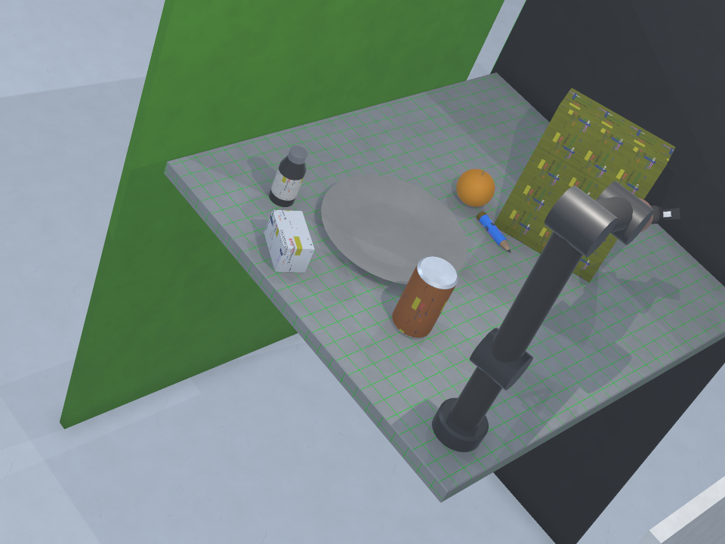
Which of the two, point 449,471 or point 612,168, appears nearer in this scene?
point 449,471

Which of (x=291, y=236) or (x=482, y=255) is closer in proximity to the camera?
(x=291, y=236)

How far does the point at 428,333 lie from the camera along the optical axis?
1.883m

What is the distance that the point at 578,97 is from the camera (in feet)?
6.484

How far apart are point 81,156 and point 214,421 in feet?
2.857

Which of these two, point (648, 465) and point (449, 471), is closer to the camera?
point (449, 471)

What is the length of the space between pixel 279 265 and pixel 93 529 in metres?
0.849

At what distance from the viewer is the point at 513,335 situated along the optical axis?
5.215 ft

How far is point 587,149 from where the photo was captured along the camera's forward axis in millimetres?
1971

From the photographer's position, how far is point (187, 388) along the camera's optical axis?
107.26 inches

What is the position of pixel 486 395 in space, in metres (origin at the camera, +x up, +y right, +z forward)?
(-0.171, 0.172, 1.680)

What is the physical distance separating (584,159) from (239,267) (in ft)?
2.777

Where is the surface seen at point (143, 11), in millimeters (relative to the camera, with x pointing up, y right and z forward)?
(783, -660, 3656)

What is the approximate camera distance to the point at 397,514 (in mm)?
2672

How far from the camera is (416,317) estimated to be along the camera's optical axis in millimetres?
1843

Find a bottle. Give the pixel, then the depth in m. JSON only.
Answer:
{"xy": [288, 177], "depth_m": 1.947}

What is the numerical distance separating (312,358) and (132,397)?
47.0cm

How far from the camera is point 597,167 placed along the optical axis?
6.499 feet
